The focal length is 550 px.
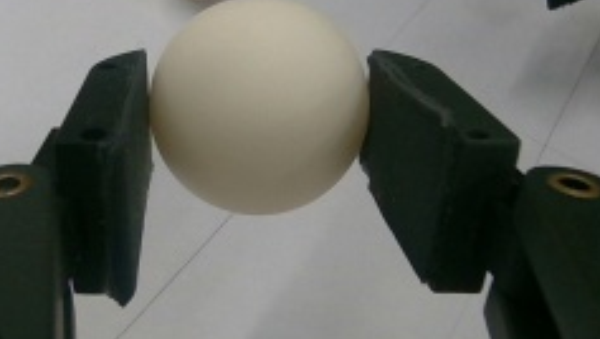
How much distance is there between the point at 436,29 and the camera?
323 millimetres

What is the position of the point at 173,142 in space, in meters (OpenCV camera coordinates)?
(-0.024, -0.005, 0.102)

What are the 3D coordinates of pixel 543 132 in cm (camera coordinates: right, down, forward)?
(11.7, -1.8, 28.7)

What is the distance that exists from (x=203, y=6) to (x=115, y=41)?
0.056 metres

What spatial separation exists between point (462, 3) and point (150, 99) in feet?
0.934

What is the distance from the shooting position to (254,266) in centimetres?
21.0

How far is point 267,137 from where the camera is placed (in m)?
0.097

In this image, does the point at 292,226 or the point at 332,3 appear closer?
the point at 292,226

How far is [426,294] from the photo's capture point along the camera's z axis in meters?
0.219

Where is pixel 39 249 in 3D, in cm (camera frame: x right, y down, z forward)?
(-3.1, 0.9, 6.1)

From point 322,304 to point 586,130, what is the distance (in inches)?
6.85

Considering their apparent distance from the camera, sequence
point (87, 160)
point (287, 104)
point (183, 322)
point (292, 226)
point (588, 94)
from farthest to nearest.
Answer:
point (588, 94) → point (292, 226) → point (183, 322) → point (287, 104) → point (87, 160)

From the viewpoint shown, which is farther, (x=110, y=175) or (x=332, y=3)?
(x=332, y=3)

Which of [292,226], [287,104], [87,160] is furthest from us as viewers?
[292,226]

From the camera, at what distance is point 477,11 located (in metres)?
0.342

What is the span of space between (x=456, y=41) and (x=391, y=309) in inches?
6.82

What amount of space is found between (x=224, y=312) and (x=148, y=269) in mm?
32

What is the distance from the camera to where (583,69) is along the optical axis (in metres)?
0.325

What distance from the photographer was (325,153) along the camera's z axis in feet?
0.339

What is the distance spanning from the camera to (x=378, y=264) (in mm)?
223

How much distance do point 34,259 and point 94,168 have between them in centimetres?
1.9

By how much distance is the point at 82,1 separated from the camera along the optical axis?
282 millimetres

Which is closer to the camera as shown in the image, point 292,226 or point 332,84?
point 332,84
